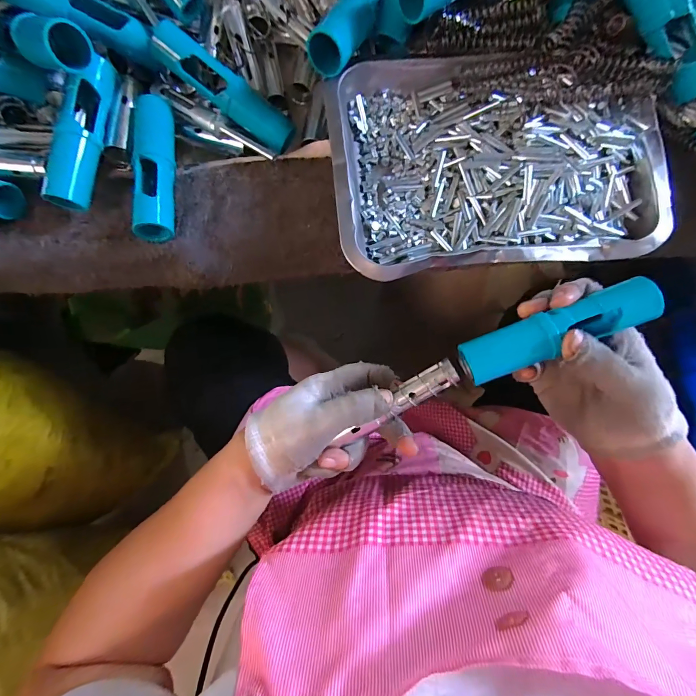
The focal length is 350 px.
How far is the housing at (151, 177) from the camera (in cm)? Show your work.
Edge pixels: (154, 94), (153, 242)
True size ≈ 12.2 cm
Apparent size = sqrt((154 - 153)^2 + (242 - 94)^2) = 148 px
Depth = focal length * true size / apparent size = 350 * 12.2 / 148 = 28.9 cm
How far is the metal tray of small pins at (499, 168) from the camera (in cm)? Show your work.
Edge pixels: (332, 177), (664, 147)
True size ≈ 26.3 cm
Apparent size = sqrt((664 - 332)^2 + (177 - 147)^2) = 333 px
Depth = focal length * true size / apparent size = 350 * 26.3 / 333 = 27.6 cm
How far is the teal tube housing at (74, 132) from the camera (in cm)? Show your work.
Edge pixels: (96, 53), (61, 206)
True size ≈ 12.7 cm
Apparent size = sqrt((96 - 61)^2 + (206 - 53)^2) = 157 px
Depth = focal length * true size / apparent size = 350 * 12.7 / 157 = 28.3 cm
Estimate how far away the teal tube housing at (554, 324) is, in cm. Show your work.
Edge pixels: (464, 367), (661, 292)
True size ≈ 14.0 cm
Apparent size = sqrt((661 - 464)^2 + (367 - 292)^2) = 211 px
Depth = focal length * true size / apparent size = 350 * 14.0 / 211 = 23.2 cm
